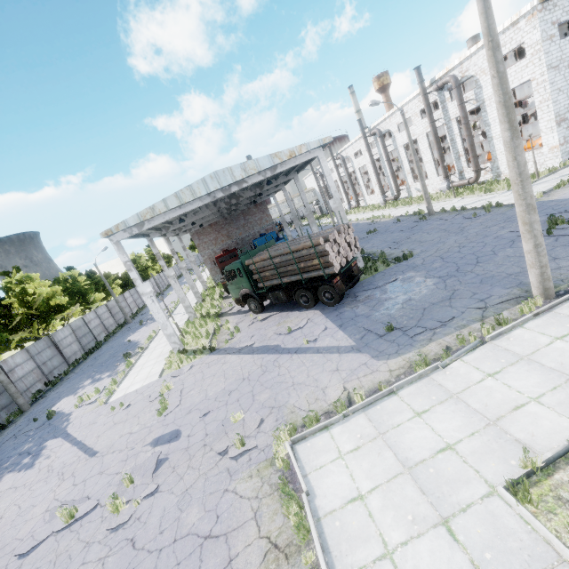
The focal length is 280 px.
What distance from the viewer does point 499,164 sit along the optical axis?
2625cm

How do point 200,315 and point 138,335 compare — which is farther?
point 138,335

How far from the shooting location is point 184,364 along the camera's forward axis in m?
15.9

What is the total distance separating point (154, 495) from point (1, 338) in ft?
88.7

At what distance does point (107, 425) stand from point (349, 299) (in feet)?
41.9

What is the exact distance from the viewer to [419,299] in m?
11.7

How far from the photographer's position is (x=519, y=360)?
270 inches

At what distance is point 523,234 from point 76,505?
49.7ft

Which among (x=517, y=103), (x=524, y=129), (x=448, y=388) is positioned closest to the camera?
(x=448, y=388)

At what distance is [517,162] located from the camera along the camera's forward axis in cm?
755

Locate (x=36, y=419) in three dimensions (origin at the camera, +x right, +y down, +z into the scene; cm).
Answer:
(-1488, 809, 1709)

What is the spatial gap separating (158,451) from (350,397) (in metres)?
6.29

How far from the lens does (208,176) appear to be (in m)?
16.0

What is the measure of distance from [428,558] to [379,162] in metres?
81.5

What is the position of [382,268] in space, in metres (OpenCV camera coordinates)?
(5.88, -0.93, 17.02)

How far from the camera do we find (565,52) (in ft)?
66.1

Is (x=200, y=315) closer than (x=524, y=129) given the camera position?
Yes

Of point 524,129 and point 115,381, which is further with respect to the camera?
point 524,129

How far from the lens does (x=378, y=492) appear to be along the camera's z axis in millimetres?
5387

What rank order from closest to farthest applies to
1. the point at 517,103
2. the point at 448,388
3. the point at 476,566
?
1. the point at 476,566
2. the point at 448,388
3. the point at 517,103

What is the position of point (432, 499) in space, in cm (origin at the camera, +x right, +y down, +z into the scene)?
(256, 371, 491)

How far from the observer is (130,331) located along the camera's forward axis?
108ft

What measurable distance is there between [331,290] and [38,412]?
66.3 feet
